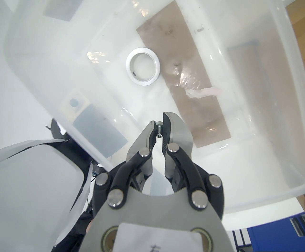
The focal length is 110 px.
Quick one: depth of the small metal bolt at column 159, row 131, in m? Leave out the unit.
0.122

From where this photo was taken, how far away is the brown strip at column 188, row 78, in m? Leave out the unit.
0.167

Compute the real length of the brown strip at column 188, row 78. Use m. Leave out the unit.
0.217

